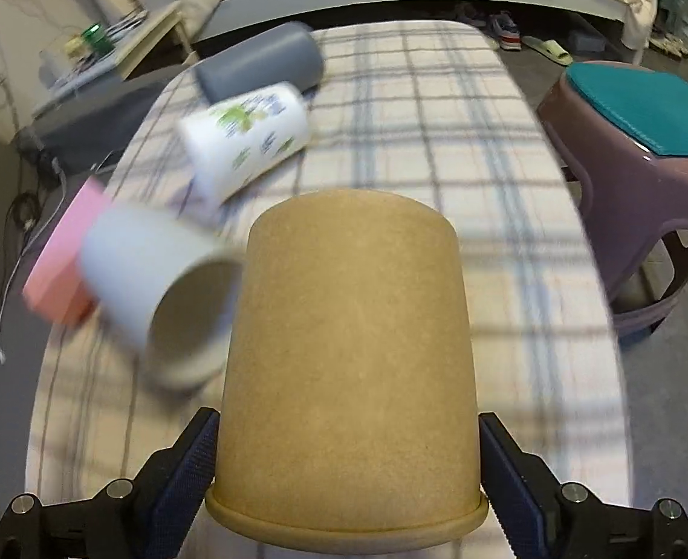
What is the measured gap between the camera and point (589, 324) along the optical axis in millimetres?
166

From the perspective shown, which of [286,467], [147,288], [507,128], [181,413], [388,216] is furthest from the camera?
[507,128]

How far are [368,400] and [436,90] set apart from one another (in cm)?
29.3

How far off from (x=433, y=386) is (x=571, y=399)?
117 mm

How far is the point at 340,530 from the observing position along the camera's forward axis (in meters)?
0.064

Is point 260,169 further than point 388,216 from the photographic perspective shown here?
Yes

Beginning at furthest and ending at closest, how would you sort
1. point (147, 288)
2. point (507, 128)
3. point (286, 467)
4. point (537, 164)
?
1. point (507, 128)
2. point (537, 164)
3. point (147, 288)
4. point (286, 467)

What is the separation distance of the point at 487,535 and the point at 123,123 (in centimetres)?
88.3

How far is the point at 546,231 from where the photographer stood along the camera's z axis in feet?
0.653

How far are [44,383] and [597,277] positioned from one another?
1.273 ft

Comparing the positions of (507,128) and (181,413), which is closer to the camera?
(181,413)

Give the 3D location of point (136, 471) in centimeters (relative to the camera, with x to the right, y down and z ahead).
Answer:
(-12.1, 10.7, 16.9)

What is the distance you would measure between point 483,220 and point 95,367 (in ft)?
0.885

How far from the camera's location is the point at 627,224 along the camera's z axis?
346mm

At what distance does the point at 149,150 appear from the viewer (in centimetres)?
32.5

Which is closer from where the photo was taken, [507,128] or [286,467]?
[286,467]

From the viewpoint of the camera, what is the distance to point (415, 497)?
0.069 metres

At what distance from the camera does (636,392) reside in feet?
1.816

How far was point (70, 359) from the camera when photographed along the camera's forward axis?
21.7 cm

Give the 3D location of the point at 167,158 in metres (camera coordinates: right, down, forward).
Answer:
(-0.163, -0.115, 0.307)

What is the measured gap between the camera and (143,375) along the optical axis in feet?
0.654

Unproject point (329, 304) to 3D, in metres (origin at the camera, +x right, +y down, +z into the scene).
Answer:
(-0.003, 0.006, 0.088)

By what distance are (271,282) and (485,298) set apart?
129 millimetres
